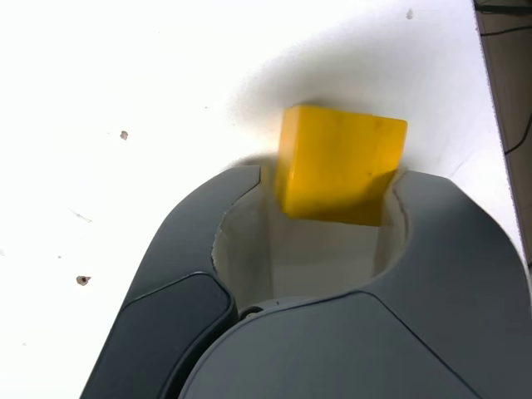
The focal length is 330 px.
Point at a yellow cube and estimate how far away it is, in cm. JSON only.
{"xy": [341, 161], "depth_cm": 11.3}
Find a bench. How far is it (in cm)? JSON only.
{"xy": [125, 74], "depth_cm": 13.8}
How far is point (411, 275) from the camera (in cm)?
6.7
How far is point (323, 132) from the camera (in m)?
0.112
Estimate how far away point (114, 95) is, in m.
0.140
